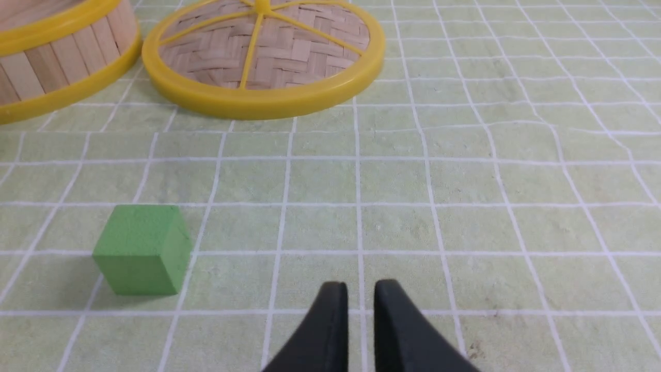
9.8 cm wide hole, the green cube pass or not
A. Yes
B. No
A. Yes
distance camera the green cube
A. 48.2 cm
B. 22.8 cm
B. 22.8 cm
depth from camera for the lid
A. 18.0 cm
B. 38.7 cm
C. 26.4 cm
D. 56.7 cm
B. 38.7 cm
